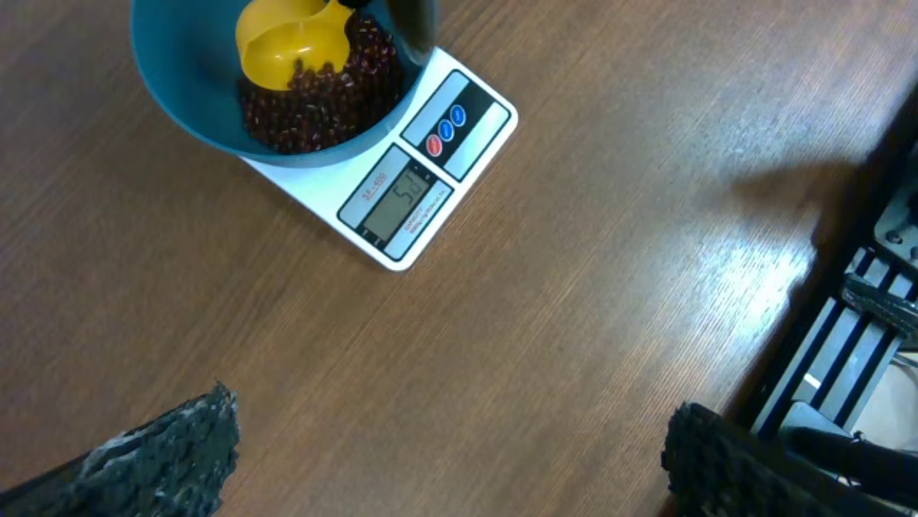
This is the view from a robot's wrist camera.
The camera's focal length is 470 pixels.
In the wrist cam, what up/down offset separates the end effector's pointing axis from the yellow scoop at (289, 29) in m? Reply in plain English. The tool-frame vertical offset from the gripper line to the yellow scoop at (289, 29) comes out to 0.074 m up.
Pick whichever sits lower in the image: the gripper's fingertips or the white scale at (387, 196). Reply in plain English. In the image, the gripper's fingertips appear lower than the white scale at (387, 196).
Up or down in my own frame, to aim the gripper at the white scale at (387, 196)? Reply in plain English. To aim directly at the white scale at (387, 196), the end effector must shift, in its own frame, down.
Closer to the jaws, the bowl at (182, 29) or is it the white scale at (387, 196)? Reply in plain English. The hand is nearer to either the bowl at (182, 29) or the white scale at (387, 196), and that one is the white scale.
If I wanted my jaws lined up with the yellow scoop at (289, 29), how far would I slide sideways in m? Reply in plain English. To line the gripper up with the yellow scoop at (289, 29), it needs to move 0.104 m left.
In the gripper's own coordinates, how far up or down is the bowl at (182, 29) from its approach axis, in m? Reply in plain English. The TCP, moving up or down in the tool frame to center on the bowl at (182, 29), needs to go 0.074 m up.
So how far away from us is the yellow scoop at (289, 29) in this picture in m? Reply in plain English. In this image, the depth of the yellow scoop at (289, 29) is roughly 0.281 m.
